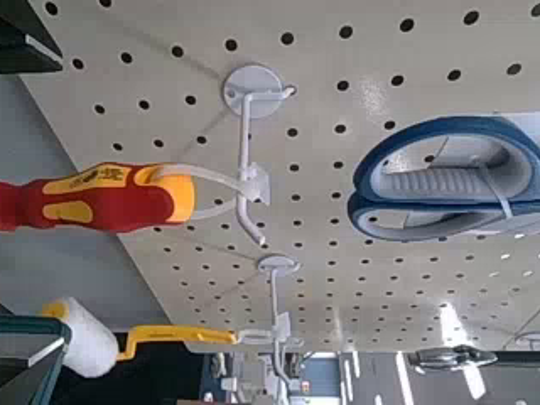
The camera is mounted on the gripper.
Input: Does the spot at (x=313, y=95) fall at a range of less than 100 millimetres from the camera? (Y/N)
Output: N
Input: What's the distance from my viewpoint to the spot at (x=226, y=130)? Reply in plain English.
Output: 228 millimetres.
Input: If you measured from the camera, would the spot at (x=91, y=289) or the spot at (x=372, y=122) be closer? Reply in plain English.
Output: The spot at (x=372, y=122) sits closer.
